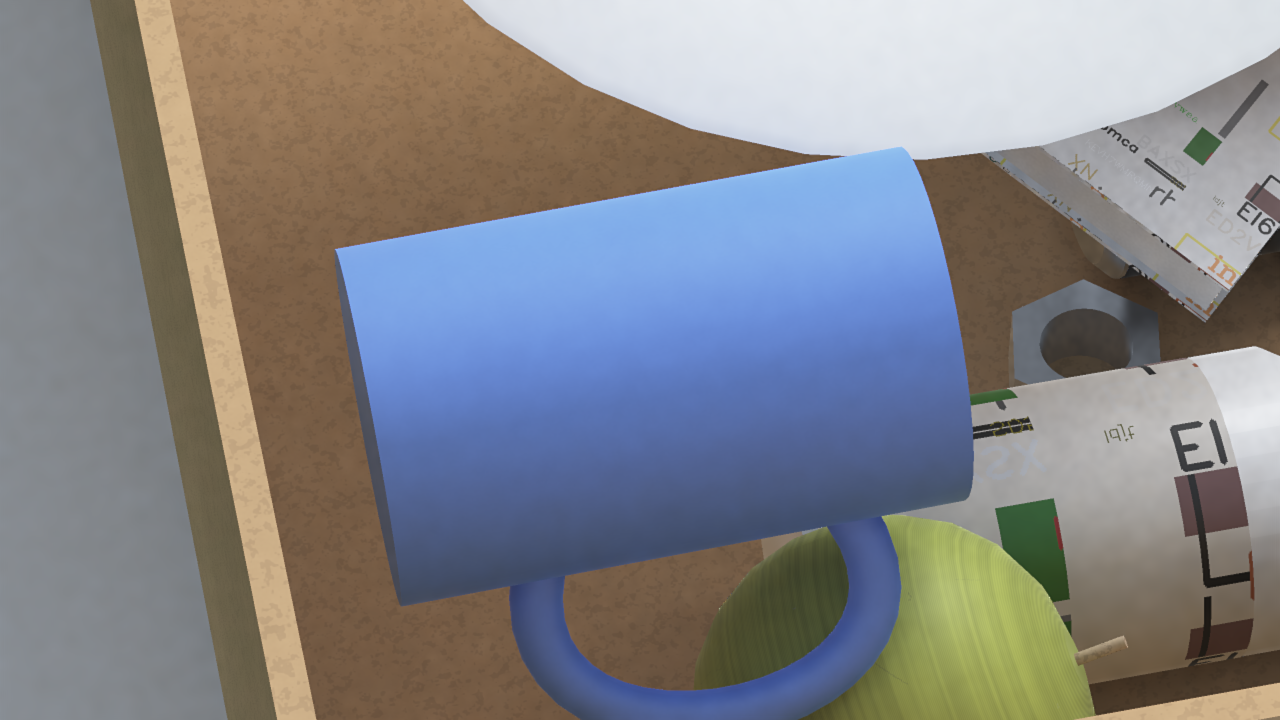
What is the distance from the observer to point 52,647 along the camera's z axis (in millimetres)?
1095

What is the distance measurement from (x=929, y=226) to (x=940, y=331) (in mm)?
20

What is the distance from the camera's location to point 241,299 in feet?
3.768

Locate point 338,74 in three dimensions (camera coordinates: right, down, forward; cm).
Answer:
(-7.0, -6.7, 118.9)

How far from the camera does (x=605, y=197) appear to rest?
116.6cm

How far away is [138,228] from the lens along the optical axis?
1127mm

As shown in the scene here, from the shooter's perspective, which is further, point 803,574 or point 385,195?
point 385,195

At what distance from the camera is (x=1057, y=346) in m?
1.133

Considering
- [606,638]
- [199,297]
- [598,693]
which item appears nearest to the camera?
[199,297]

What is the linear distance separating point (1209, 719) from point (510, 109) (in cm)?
40.0

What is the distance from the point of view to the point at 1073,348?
3.725 ft

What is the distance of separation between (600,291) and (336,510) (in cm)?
21.2

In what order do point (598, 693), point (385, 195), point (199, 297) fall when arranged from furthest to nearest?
point (385, 195) → point (598, 693) → point (199, 297)

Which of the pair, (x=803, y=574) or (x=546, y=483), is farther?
(x=803, y=574)

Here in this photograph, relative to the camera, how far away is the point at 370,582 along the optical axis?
1101 mm

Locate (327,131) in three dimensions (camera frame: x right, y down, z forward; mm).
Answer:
(-72, -53, 1179)

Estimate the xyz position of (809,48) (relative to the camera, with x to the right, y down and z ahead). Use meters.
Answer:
(0.033, -0.061, 0.994)

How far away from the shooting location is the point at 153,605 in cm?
110.1

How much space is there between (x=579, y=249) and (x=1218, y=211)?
216mm

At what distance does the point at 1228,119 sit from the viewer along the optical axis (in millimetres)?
1102

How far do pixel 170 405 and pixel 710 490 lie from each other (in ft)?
0.736

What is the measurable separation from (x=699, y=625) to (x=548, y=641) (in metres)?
0.154

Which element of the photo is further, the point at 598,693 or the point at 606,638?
the point at 606,638
